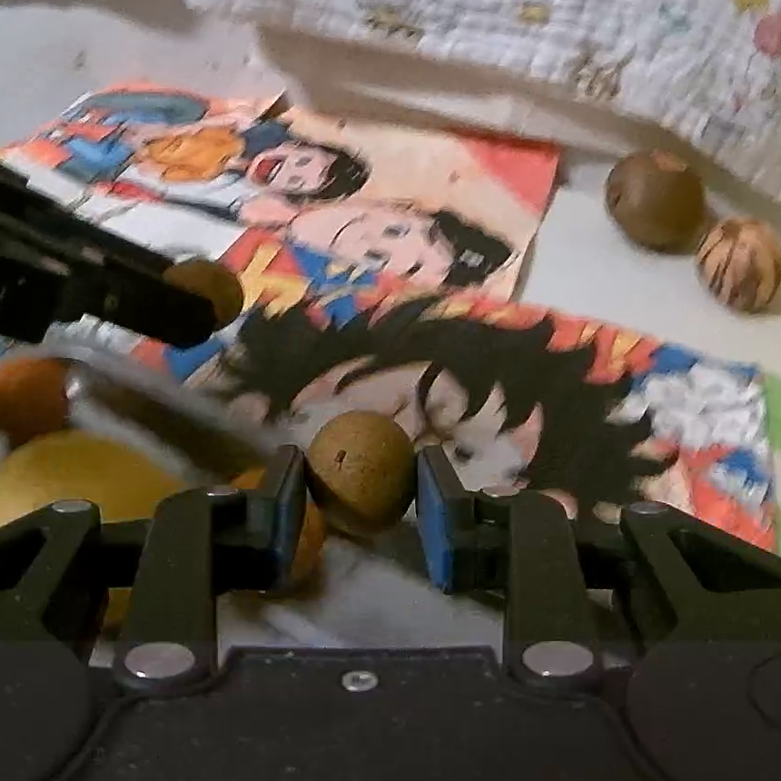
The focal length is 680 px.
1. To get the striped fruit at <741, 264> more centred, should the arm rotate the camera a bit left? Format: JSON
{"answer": "no"}
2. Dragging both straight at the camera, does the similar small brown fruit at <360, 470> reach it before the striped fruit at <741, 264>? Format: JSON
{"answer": "yes"}
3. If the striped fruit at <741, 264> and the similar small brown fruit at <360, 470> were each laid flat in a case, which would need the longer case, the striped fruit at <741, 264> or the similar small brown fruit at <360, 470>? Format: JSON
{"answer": "the striped fruit"}
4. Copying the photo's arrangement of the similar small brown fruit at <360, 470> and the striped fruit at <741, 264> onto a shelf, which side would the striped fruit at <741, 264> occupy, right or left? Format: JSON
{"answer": "right"}
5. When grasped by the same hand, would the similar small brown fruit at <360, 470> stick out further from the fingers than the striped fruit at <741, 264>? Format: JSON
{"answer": "no"}
